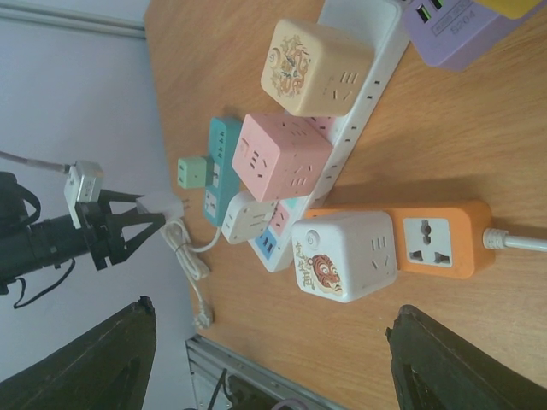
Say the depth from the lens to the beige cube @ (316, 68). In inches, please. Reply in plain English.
In camera coordinates, the beige cube @ (316, 68) has a depth of 8.8 in.
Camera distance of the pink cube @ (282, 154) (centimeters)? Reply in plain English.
In camera coordinates, the pink cube @ (282, 154) has a depth of 26.5 cm.
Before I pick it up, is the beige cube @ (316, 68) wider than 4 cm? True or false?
True
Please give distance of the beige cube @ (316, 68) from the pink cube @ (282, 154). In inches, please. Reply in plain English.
The real-world distance between the beige cube @ (316, 68) and the pink cube @ (282, 154) is approximately 2.7 in.
